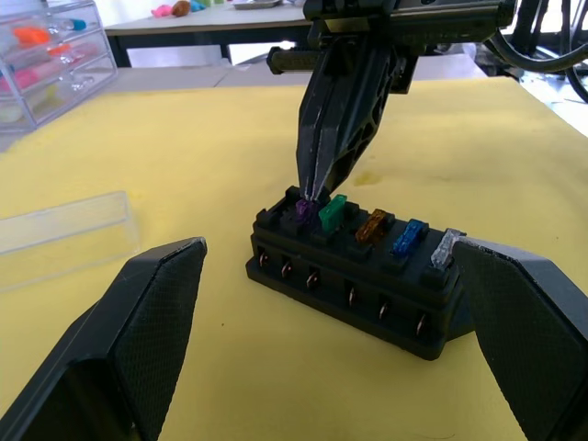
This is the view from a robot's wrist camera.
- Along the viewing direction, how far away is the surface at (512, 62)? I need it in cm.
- 16.1cm
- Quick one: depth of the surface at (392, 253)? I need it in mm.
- 146mm
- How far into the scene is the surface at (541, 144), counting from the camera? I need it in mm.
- 281mm
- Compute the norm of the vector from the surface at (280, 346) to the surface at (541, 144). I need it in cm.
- 26.6cm
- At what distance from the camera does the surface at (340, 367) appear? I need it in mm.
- 142mm
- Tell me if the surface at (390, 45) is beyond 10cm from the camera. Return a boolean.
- True
